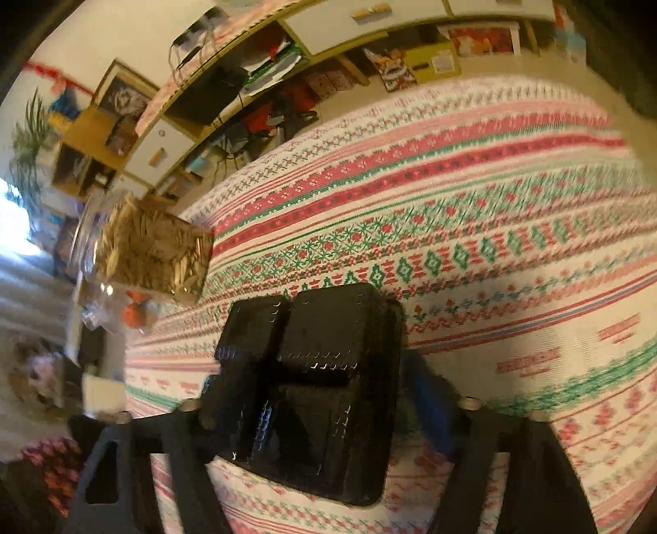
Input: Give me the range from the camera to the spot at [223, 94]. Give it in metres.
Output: about 0.656 metres
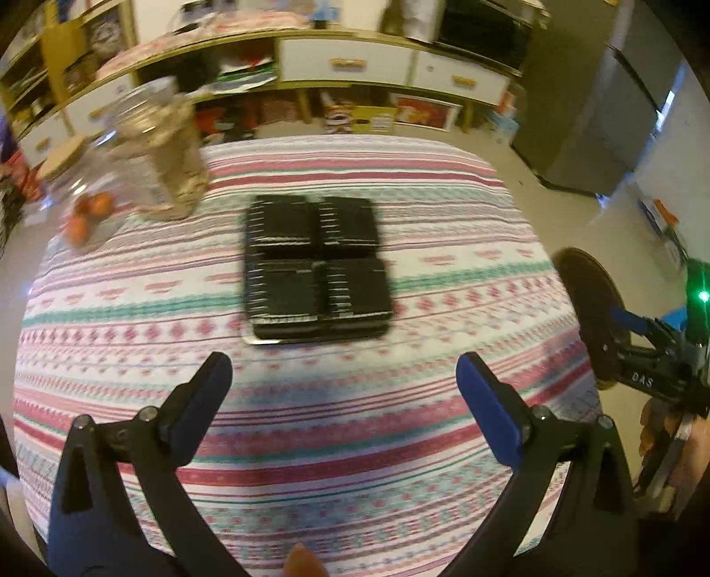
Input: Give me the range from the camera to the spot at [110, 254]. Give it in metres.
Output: about 0.233 metres
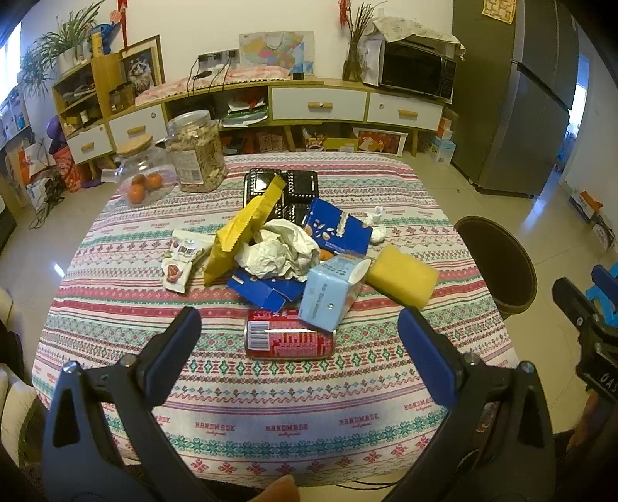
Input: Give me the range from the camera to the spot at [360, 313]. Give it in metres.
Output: about 0.270 metres
